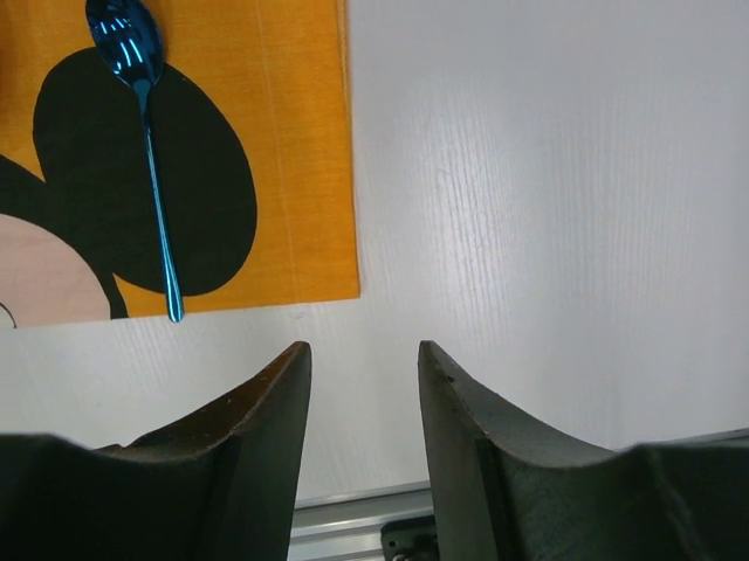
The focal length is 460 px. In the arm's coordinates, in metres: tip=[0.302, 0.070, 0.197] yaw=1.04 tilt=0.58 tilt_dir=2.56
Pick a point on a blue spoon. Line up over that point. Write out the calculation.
Blue spoon: at (123, 28)
Going straight down, the gripper lands at: (358, 238)
Gap right in the image ~ -0.129 m
Gap up in the image ~ 0.124 m
Image right, in the arm's axes = (cos(yaw), sin(yaw)) = (cos(1.04), sin(1.04)) = (0.506, 0.862)
Image up, in the arm's axes = (-sin(yaw), cos(yaw)) = (-0.862, 0.506)
Move = gap right * image right + gap up * image up = -0.129 * (0.506, 0.862) + 0.124 * (-0.862, 0.506) = (-0.172, -0.048) m
New position = tip + move = (0.302, 0.070) + (-0.172, -0.048) = (0.130, 0.022) m
Length of the move = sqrt((-0.172)**2 + (-0.048)**2) = 0.179 m
Lined up already (within 0.02 m)? 0.179 >= 0.02, so no
